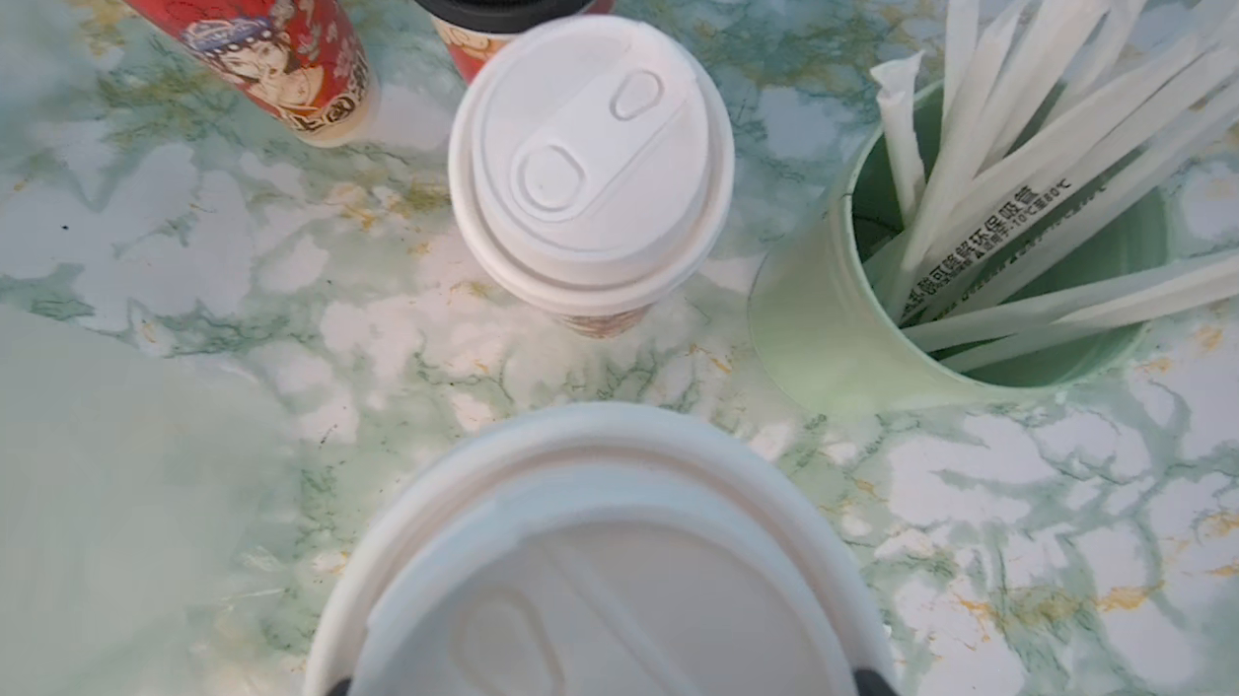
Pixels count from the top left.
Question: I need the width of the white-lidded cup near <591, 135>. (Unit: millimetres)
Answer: Roughly 85 millimetres.

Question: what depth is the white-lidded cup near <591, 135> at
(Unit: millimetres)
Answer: It's roughly 198 millimetres from the lens.

